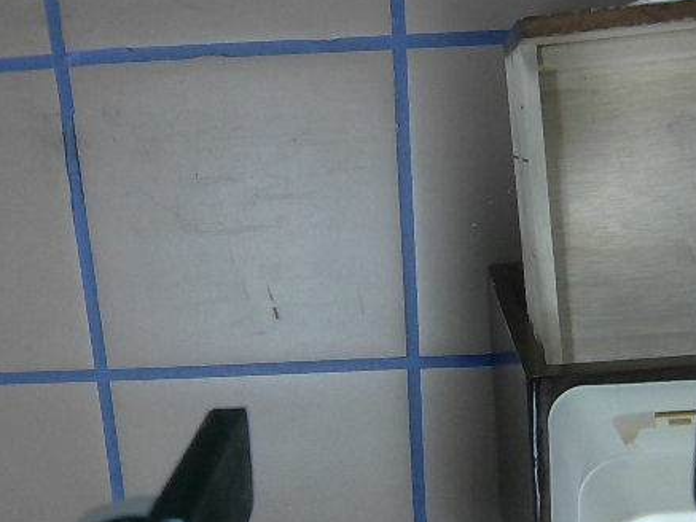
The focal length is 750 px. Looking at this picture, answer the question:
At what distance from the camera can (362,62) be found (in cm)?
51.7

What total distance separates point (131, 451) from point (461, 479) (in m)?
0.26

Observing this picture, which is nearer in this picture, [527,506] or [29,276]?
[527,506]

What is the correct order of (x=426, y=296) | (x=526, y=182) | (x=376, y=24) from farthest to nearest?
(x=426, y=296), (x=376, y=24), (x=526, y=182)

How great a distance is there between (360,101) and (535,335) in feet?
0.72

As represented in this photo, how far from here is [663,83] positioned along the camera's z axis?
1.268 feet

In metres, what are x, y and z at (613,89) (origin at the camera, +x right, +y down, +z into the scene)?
(0.144, -0.093, 0.390)

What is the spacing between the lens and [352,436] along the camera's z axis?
58.5cm

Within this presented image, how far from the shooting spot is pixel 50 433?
24.02 inches

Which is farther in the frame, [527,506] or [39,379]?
[39,379]

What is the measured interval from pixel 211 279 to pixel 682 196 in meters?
0.34

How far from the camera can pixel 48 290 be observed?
1.908 feet

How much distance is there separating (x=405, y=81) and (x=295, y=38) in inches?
3.22

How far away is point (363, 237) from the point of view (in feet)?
1.79

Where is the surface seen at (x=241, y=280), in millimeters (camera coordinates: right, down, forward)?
(-78, 15, 564)

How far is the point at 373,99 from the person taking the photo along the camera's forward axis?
52.2cm

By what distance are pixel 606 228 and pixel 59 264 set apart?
0.40 m

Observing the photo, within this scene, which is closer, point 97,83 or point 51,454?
point 97,83

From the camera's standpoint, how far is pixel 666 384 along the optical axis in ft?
1.06

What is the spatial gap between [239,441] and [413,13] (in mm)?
422

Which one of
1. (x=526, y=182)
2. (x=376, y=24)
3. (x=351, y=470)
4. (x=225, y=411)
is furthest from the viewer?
(x=351, y=470)

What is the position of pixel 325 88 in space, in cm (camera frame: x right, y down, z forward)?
(-1.6, -12.2, 52.4)

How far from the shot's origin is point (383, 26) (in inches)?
20.05
